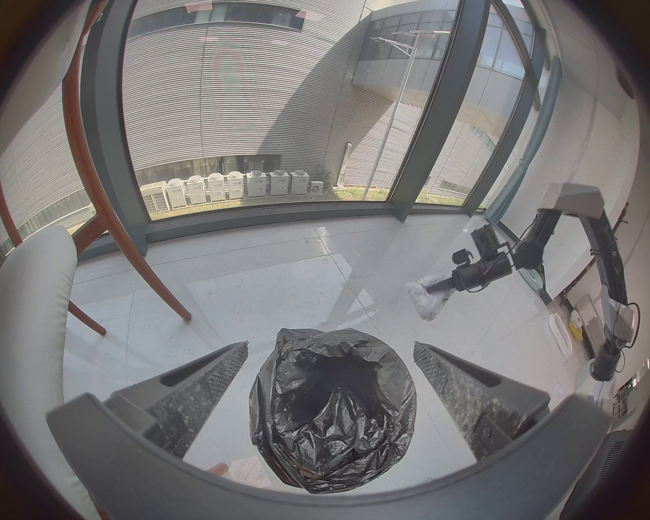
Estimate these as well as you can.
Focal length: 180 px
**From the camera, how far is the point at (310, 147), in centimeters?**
About 67.9 cm.

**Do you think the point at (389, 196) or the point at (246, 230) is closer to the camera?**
Looks like the point at (246, 230).

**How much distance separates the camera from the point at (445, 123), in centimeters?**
66.0 cm, roughly.

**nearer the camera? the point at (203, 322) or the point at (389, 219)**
The point at (203, 322) is nearer the lens.

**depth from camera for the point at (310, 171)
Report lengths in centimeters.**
Looks like 77.0 cm.

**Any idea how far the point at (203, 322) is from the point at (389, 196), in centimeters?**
About 122.5 cm apart.

